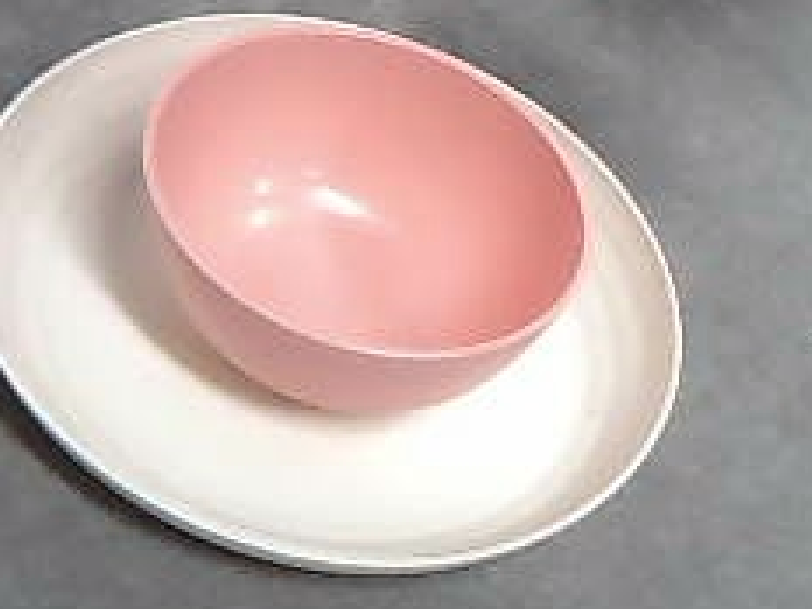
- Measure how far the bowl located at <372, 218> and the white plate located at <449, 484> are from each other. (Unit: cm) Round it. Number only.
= 10
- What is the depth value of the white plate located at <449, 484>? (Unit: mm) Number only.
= 444
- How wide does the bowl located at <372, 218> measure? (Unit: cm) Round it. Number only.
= 12
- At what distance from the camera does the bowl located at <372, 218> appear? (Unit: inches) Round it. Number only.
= 19
